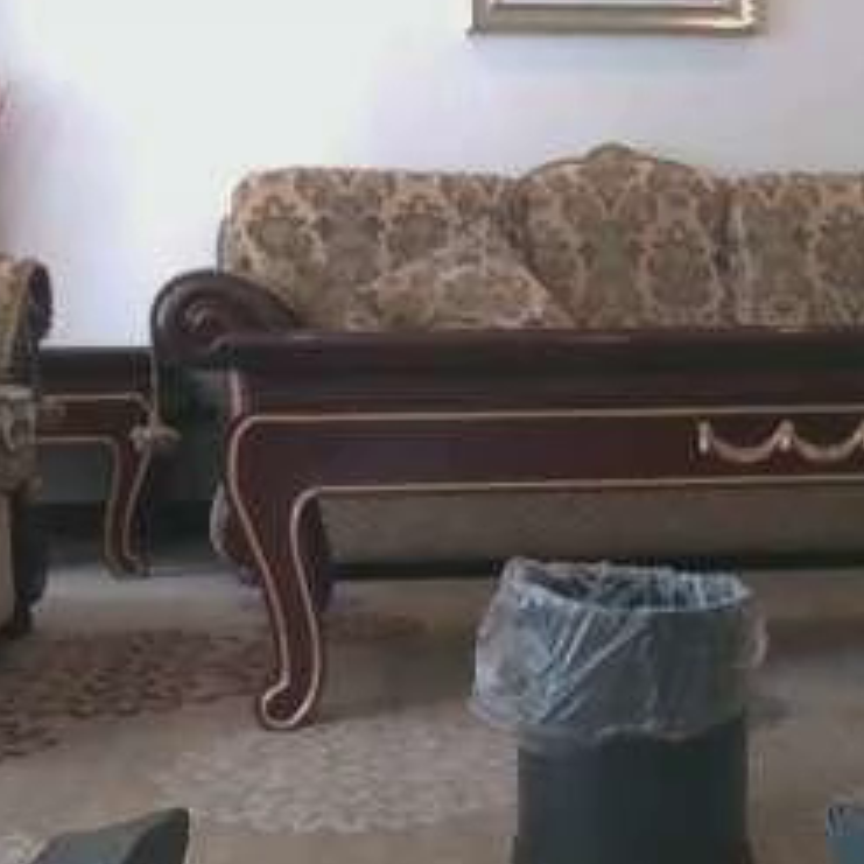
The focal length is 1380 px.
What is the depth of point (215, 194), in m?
3.747
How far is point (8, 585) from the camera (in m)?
2.289
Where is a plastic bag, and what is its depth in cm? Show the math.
Location: (592, 655)
Endpoints: (478, 651), (758, 663)
Span in the image = √((758 − 478)² + (663 − 651)²) = 280 px
True span ≈ 25.3 cm
Distance = focal length × true span / span in the image = 1380 × 25.3 / 280 = 124.7 cm
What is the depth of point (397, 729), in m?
1.787
